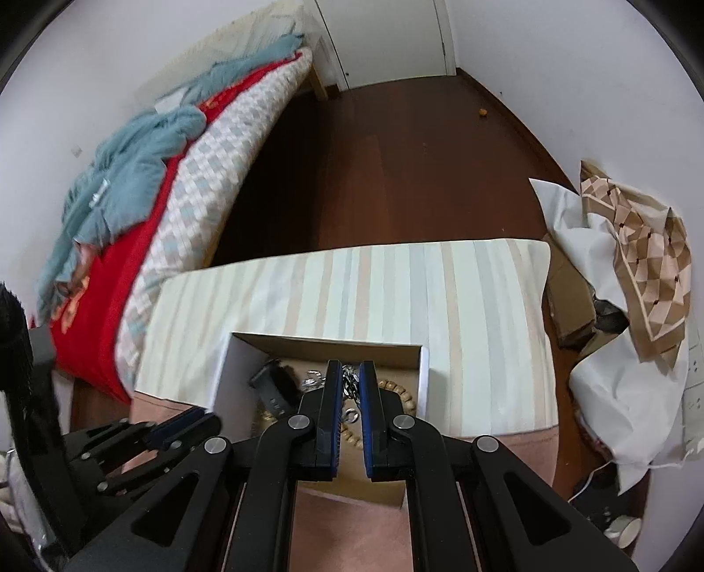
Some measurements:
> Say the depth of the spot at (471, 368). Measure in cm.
23.4
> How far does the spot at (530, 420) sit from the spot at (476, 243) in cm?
20.4
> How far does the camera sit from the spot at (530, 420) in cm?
19.3
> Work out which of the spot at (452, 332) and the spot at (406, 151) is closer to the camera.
spot at (452, 332)
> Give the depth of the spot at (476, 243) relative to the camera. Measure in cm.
29.0
